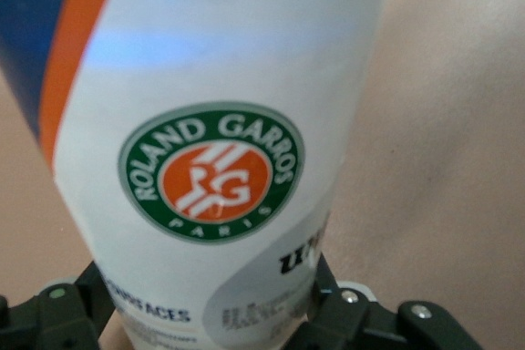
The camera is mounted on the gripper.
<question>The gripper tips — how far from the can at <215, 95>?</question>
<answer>127 millimeters from the fingertips.</answer>
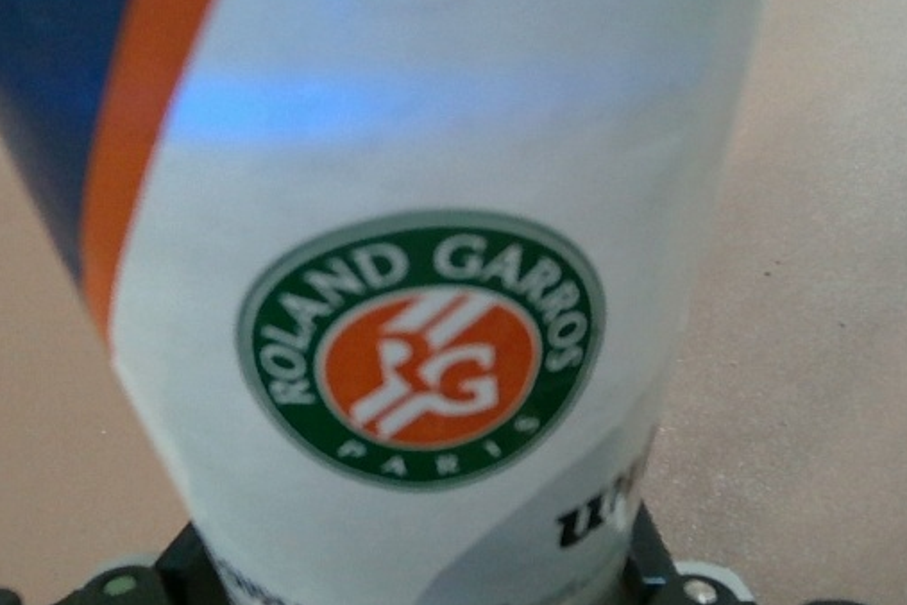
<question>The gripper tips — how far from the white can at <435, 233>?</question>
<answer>125 millimeters from the fingertips.</answer>
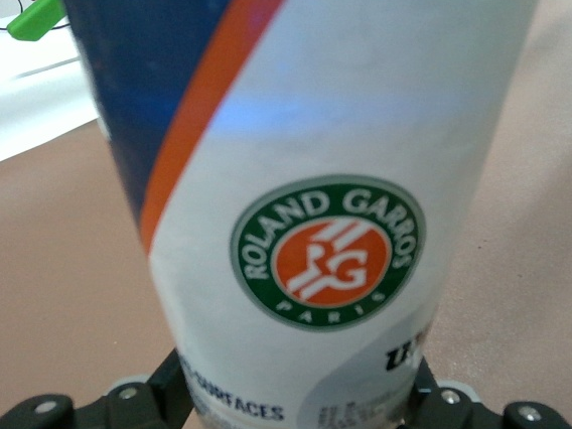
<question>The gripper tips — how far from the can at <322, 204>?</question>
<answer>122 millimeters from the fingertips.</answer>
